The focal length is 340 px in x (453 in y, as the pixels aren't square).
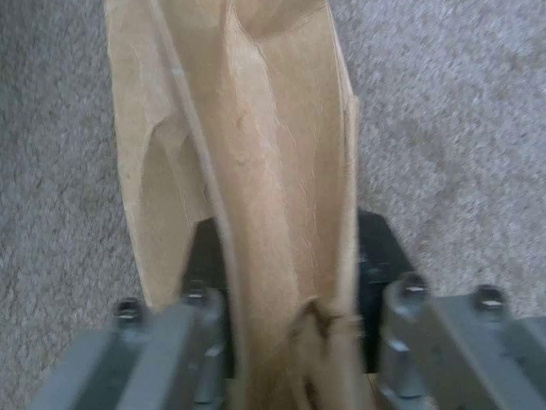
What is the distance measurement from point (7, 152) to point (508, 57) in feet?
0.73

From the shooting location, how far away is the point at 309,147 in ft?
0.41

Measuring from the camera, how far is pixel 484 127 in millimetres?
152

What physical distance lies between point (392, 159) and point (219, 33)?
81 millimetres

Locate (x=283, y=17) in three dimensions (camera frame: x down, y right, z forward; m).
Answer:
(-0.056, 0.004, 0.136)

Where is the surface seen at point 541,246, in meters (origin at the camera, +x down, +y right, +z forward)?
(0.013, 0.109, 0.142)

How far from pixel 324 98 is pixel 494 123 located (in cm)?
8.2

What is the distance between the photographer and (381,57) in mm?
157

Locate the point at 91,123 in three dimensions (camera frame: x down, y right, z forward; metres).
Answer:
(-0.026, -0.078, 0.141)

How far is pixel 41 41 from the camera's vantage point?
5.84 inches

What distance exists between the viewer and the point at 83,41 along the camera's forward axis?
0.15 m

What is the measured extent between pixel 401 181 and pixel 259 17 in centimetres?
7.7

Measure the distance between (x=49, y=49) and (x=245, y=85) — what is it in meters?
0.09

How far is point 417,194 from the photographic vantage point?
14.5cm

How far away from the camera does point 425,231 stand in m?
0.14

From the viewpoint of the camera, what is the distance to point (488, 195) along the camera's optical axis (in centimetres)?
14.6

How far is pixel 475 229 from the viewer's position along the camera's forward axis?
14.3 cm

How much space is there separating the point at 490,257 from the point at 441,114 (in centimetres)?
4.9
